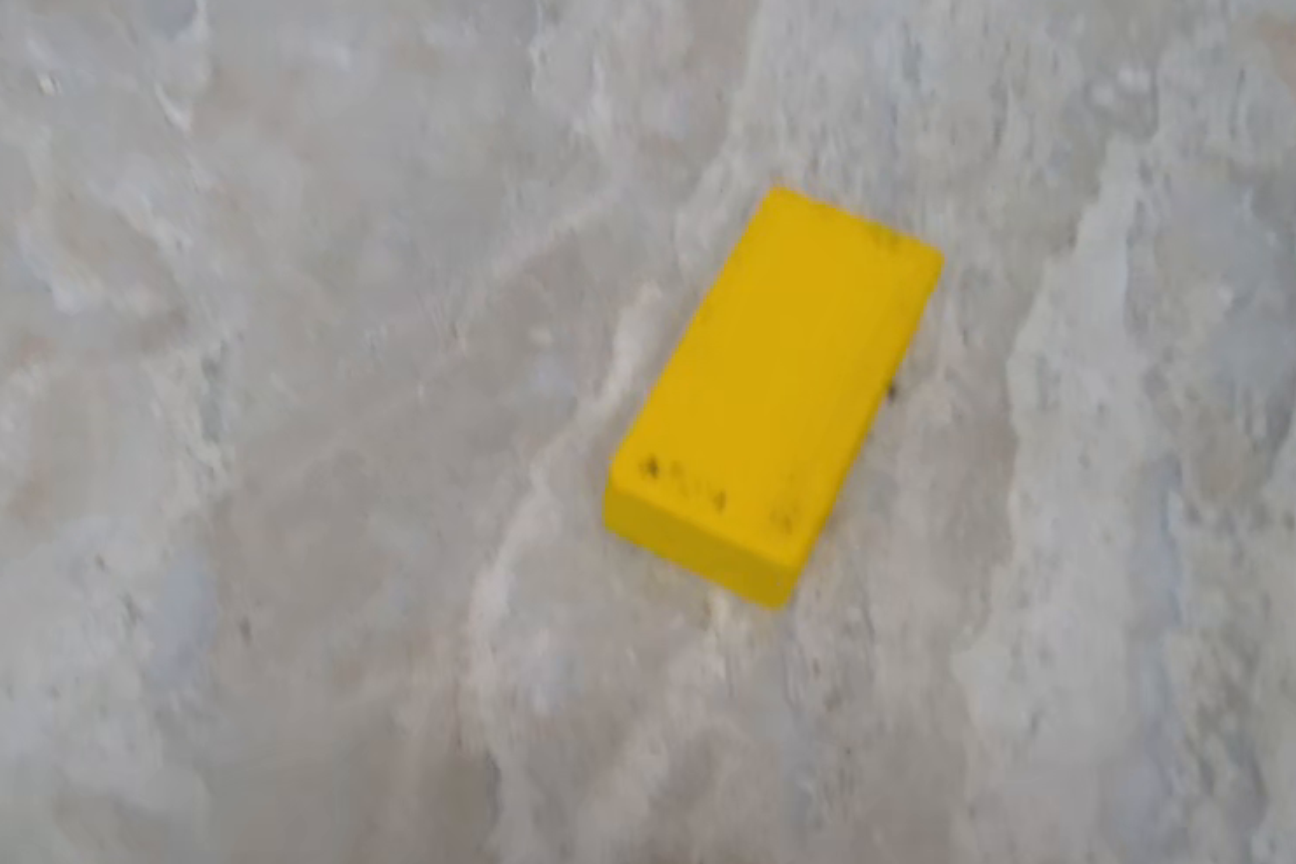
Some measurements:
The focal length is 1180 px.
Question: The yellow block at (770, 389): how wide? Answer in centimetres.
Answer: 3.1

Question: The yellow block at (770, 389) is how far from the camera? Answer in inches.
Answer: 7.0

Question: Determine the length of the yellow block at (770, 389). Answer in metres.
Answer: 0.062

